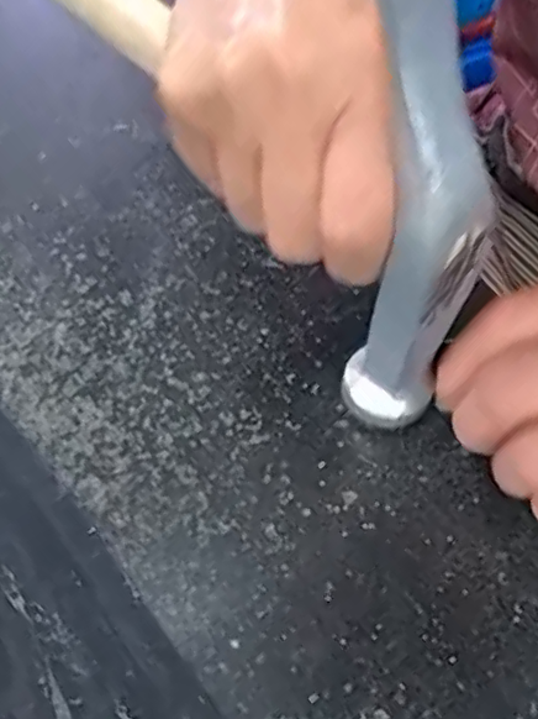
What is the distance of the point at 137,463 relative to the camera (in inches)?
9.01

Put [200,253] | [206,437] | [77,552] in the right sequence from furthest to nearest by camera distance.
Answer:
[200,253] → [206,437] → [77,552]

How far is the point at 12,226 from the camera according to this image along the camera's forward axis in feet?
0.95

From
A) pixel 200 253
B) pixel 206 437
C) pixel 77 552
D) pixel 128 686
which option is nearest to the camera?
pixel 128 686

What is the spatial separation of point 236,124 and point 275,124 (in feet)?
0.04

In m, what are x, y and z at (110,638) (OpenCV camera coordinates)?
(-0.046, 0.080, 0.193)

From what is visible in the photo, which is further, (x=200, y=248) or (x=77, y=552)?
(x=200, y=248)

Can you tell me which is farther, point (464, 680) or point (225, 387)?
point (225, 387)

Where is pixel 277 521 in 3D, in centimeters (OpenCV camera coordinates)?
(0.2, 5.1, 21.6)

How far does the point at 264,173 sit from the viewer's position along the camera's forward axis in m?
0.20

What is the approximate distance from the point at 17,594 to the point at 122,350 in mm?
94

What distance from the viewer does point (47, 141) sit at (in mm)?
318

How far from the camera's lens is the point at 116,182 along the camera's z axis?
308 millimetres

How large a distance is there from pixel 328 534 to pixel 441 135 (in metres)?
0.11

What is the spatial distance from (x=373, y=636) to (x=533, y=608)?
48 millimetres

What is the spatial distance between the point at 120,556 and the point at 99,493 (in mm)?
24

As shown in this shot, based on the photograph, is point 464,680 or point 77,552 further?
point 77,552

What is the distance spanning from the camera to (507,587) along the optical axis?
0.660 ft

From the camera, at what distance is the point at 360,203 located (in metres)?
0.18

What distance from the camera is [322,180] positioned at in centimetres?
18.6

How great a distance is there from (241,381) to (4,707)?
0.416ft

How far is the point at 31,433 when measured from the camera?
23.5 centimetres

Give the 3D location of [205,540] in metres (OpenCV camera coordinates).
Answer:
(-0.020, 0.056, 0.212)
